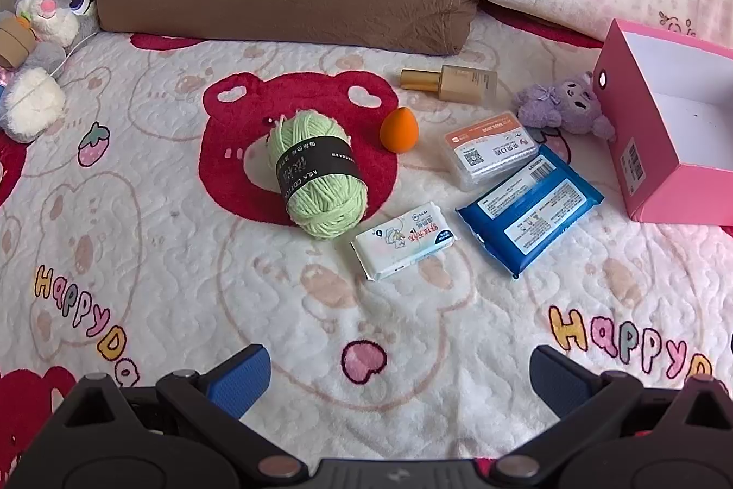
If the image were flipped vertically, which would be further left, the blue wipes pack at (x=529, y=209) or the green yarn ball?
the green yarn ball
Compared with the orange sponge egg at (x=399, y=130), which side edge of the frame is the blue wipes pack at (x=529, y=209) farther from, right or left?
left
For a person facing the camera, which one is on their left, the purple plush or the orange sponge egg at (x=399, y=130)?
the purple plush
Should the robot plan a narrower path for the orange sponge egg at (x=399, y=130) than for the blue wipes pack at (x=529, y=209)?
yes
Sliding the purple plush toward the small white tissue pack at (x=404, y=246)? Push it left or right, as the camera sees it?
left
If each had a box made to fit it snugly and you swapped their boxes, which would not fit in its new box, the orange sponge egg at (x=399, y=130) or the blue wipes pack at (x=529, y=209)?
the blue wipes pack
